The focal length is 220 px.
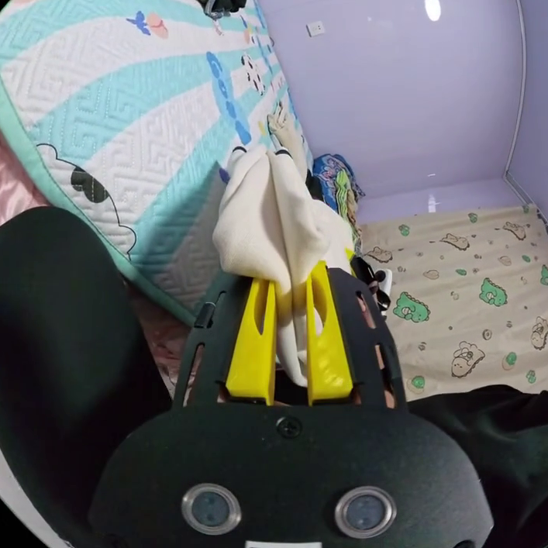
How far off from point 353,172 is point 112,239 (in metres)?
2.559

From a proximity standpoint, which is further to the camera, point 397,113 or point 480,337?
point 397,113

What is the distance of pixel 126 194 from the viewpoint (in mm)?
241

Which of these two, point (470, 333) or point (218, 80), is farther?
point (470, 333)

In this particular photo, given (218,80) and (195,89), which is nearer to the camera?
(195,89)

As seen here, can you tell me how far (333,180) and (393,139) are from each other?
882 millimetres

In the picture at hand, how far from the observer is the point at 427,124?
5.116ft

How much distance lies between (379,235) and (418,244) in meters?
0.422

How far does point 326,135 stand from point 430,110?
3.796 feet

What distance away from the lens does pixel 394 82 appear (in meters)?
1.307

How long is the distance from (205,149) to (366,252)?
1980mm

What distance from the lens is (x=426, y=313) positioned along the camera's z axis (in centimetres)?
151.9

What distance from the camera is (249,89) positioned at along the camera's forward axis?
68.0 cm

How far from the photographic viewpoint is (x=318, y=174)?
73.81 inches

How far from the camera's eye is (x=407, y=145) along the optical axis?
5.995 feet

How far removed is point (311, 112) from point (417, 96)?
1094 mm

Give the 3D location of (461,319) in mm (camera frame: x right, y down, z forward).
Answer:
(1527, 409, 1355)

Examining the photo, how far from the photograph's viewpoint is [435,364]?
1.319 metres

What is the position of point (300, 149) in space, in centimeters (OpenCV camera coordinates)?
(13.8, -70.4, 110.2)

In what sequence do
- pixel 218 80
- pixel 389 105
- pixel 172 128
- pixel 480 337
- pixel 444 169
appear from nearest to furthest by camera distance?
pixel 172 128
pixel 218 80
pixel 480 337
pixel 389 105
pixel 444 169

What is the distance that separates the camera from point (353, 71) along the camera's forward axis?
1.319m

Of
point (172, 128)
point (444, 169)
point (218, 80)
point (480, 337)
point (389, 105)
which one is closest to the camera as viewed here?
point (172, 128)

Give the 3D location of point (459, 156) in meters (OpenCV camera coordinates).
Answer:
(2.177, -1.383, 1.736)
